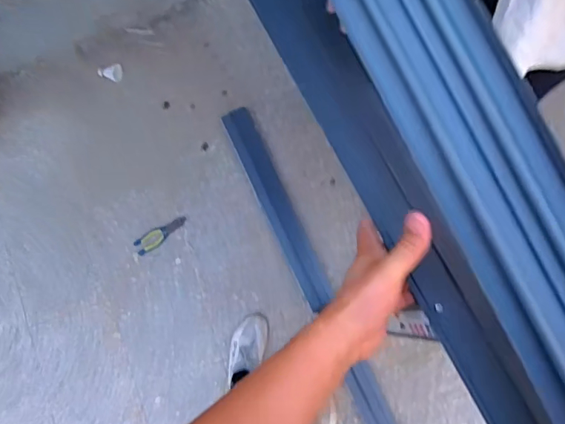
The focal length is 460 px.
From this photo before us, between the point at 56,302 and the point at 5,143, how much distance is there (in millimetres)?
587

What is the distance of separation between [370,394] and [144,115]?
115.3cm

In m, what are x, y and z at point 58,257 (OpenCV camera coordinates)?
(-0.753, 0.150, 1.419)

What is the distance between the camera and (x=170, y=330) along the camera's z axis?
139.4cm

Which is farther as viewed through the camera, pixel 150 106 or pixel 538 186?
pixel 150 106

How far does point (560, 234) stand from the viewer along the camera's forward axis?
40.4 cm

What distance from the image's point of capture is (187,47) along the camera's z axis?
5.358 feet

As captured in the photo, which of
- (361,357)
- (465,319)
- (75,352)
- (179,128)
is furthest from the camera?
(179,128)

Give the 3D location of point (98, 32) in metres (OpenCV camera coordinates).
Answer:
(-0.653, -0.617, 1.600)

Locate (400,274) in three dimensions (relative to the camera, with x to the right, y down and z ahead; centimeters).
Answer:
(10.3, 6.0, 43.9)

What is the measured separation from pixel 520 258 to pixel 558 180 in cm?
6.6

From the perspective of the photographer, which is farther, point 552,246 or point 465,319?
point 465,319

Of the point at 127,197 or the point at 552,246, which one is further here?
the point at 127,197

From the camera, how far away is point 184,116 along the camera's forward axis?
1568mm

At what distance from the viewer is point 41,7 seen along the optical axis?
1.606 m

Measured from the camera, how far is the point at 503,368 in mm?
522

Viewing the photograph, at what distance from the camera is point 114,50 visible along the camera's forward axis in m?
1.599

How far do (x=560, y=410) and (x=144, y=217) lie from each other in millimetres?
1274

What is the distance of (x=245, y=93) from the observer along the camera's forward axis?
1603 millimetres

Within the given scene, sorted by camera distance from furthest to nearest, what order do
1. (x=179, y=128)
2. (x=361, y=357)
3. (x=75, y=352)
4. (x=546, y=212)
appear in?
1. (x=179, y=128)
2. (x=75, y=352)
3. (x=361, y=357)
4. (x=546, y=212)

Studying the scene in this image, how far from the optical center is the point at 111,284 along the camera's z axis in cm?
141.3

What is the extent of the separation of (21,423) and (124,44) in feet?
4.331

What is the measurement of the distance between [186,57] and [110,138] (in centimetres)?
38.5
